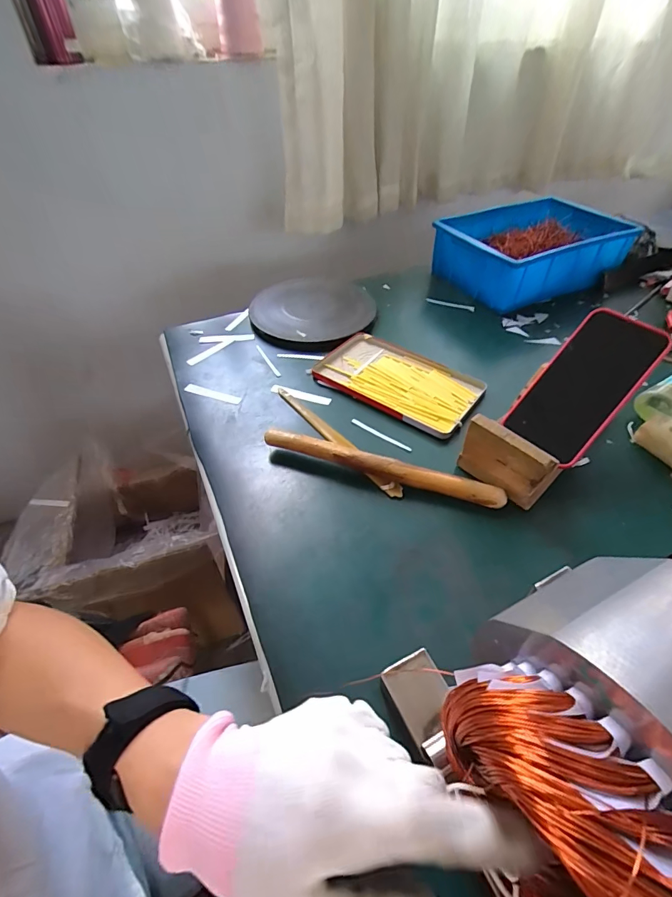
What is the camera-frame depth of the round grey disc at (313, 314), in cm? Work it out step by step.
Edges: (248, 314), (377, 314)
True size across the view ≈ 20.4 cm
Apparent size = 377 - 248 = 129 px
Focal length ≈ 410 px
Depth = focal length · true size / apparent size = 410 · 20.4 / 129 = 64.8 cm
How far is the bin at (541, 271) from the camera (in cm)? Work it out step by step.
Edges: (434, 275), (642, 229)
True size across the view ≈ 36.7 cm
Apparent size = √((642 - 434)² + (275 - 229)²) = 213 px
Depth = focal length · true size / apparent size = 410 · 36.7 / 213 = 70.6 cm
